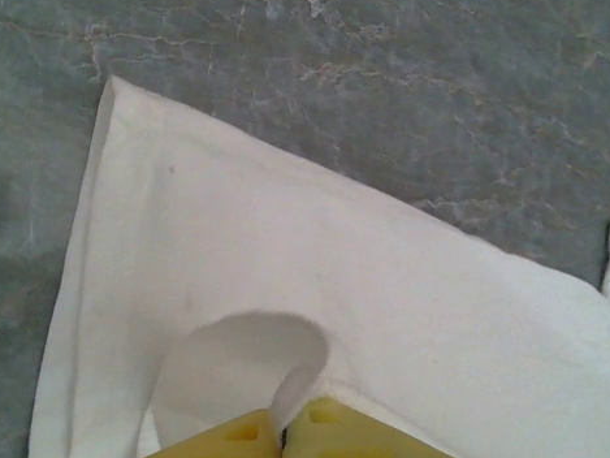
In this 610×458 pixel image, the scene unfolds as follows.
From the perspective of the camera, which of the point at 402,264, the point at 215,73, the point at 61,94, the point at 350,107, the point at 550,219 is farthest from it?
the point at 550,219

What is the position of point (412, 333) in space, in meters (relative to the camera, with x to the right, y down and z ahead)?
(0.061, 0.059, 0.293)

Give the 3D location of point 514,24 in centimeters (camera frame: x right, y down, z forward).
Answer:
(13.5, -13.2, 33.6)

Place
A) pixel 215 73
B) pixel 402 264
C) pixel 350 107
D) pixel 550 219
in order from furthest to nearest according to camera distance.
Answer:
pixel 550 219 → pixel 402 264 → pixel 350 107 → pixel 215 73

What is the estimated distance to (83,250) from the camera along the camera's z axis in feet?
0.625

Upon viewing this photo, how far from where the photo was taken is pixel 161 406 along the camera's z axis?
0.668 feet

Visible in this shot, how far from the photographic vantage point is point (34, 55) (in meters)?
0.178

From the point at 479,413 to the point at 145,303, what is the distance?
232 mm

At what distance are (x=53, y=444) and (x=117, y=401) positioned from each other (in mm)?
27

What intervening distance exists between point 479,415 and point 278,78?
0.243 meters

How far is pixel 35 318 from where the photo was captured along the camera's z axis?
0.182 metres

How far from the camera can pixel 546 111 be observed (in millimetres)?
360

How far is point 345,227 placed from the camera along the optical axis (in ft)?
0.860

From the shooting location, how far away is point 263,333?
230mm

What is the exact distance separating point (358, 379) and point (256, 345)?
0.074m

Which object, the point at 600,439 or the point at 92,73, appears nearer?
the point at 92,73

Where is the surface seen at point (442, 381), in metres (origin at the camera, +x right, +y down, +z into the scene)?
(0.082, 0.091, 0.309)

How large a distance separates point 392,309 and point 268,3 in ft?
0.551

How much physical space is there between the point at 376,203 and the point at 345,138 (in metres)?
0.039

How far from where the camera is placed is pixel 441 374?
30.8 centimetres

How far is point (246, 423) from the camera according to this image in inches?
2.92

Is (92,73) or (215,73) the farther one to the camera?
(215,73)
